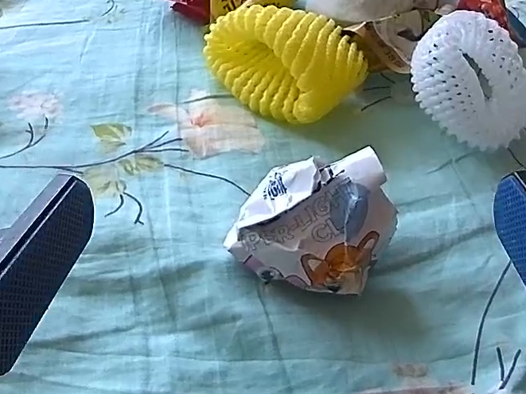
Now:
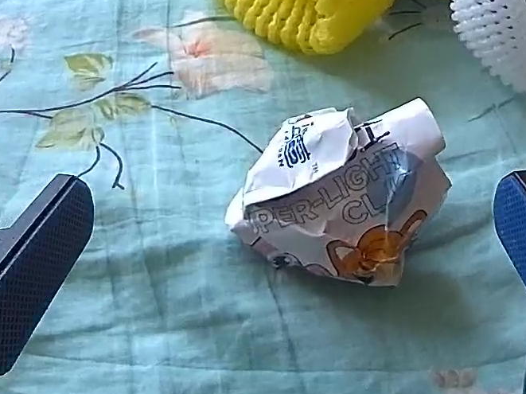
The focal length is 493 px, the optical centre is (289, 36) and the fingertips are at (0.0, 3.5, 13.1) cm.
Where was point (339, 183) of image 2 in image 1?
[309, 211]
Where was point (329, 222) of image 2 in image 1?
[302, 240]
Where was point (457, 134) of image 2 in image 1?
[417, 184]
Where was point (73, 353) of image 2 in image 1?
[100, 349]
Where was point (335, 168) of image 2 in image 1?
[305, 198]
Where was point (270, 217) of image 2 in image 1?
[257, 238]
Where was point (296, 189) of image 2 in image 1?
[276, 215]
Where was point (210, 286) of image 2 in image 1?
[211, 296]
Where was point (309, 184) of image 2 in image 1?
[286, 211]
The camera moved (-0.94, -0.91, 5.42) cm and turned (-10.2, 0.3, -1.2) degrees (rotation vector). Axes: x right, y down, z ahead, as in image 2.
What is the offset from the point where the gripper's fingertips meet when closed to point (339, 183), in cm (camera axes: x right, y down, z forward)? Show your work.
Match in image 1: (309, 211)
Lens distortion: small
With the camera's turn undone = (309, 211) rotated by (10.2, -0.3, 1.2) degrees = (303, 117)
Disparity in y = 117 - 183 = -66 px
Pixels from centre = 117 - 36 = 81 px
Depth = (focal length * move down - pixels from centre * move ahead) / disparity = (493 * (-0.91) - 81 * 5.42) / (-66) = (-448.63 - 439.02) / (-66) = -887.65 / (-66) = 13.4 cm
Right of the camera: about 1.4 cm
Down from the camera: about 4.2 cm
From the fingertips = (right, down, depth) - fingertips = (1.4, 4.2, 13.4) - (0.0, 3.5, 13.1) = (1.4, 0.7, 0.3) cm
Would closing now pinch that exact spot? yes
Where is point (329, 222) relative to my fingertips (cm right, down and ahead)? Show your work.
Match in image 1: (302, 240)
Lens distortion: too large to triangulate
Depth by eye: about 14.3 cm
Right of the camera: about 1.2 cm
Down from the camera: about 5.7 cm
From the fingertips = (right, down, depth) - fingertips = (1.2, 5.7, 14.3) - (0.0, 3.5, 13.1) = (1.2, 2.2, 1.2) cm
Would closing now pinch that exact spot? no
